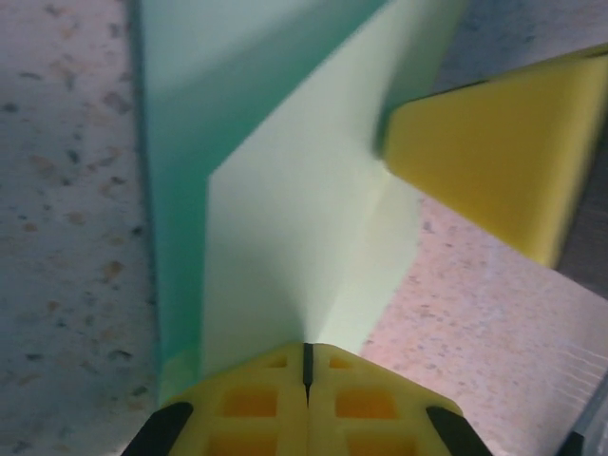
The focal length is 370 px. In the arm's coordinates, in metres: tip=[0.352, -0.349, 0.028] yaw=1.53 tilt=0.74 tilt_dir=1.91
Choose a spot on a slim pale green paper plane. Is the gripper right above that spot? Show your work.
Slim pale green paper plane: at (286, 228)
Spot straight below the gripper: (273, 339)
Gap right in the picture ≈ -0.004 m
Gap up in the picture ≈ 0.036 m
Picture right, in the arm's axes = (cos(yaw), sin(yaw)) = (cos(1.53), sin(1.53)) = (0.041, 0.999)
Picture up, in the arm's axes = (-sin(yaw), cos(yaw)) = (-0.999, 0.041)
Move = gap right × picture right + gap up × picture up = -0.004 × (0.041, 0.999) + 0.036 × (-0.999, 0.041) = (-0.036, -0.003) m
Target = tip + move = (0.352, -0.349) + (-0.036, -0.003) = (0.316, -0.352) m
Length of the move = √((-0.036)² + (-0.003)²) = 0.036 m
Lined up (within 0.02 m)? 0.036 ≥ 0.02, so no
